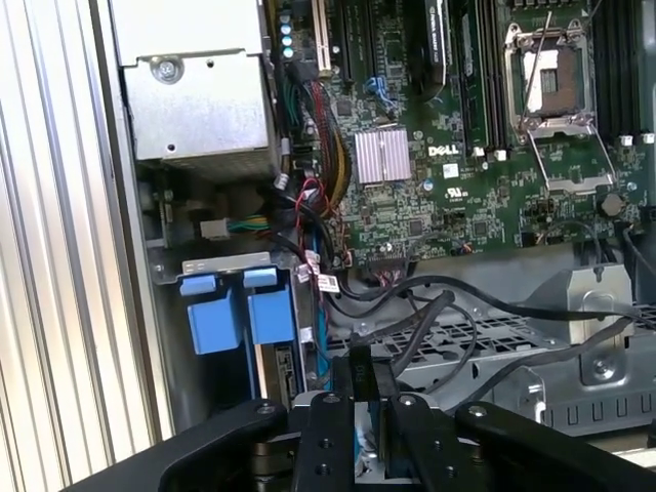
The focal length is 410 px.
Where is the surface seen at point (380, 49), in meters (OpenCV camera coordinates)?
(0.045, -0.171, 0.343)

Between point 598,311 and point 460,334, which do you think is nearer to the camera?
point 598,311

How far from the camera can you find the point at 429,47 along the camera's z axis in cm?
27.6

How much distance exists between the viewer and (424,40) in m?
0.28

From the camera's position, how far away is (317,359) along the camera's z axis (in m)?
0.27

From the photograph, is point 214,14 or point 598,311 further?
point 598,311

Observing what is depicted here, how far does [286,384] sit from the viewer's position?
0.715 ft

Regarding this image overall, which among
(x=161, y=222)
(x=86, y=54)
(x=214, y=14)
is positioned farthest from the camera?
(x=86, y=54)

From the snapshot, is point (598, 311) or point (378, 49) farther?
point (378, 49)

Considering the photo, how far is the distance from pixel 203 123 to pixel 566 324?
0.916 ft

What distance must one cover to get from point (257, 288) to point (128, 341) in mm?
209

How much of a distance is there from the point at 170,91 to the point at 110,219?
207 millimetres

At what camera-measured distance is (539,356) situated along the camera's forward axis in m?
0.25

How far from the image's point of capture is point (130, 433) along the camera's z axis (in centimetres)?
35.7

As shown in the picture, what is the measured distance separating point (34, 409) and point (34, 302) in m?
0.09

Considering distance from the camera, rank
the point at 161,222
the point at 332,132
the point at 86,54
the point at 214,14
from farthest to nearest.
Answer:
the point at 86,54 > the point at 332,132 > the point at 161,222 > the point at 214,14

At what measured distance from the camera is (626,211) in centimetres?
37.5

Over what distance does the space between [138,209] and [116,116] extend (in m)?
0.04

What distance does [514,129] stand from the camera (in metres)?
0.36

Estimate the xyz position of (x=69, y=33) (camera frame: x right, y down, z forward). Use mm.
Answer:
(-219, -185, 340)

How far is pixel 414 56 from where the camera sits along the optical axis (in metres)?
0.32

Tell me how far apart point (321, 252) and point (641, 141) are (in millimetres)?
315

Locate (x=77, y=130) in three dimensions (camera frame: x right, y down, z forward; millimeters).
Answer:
(-215, -104, 346)
